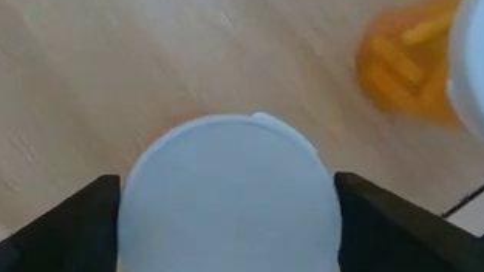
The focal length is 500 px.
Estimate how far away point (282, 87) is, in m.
0.308
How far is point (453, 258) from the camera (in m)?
0.068
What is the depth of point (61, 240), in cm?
7.3
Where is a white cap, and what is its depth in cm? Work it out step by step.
Position in the image: (228, 226)
Endpoints: (118, 230), (339, 223)
Span in the image = sqrt((339 - 118)^2 + (230 - 223)^2) = 221 px
Actual span ≈ 4.2 cm
Depth = focal length * actual span / span in the image = 500 * 4.2 / 221 = 9.5 cm
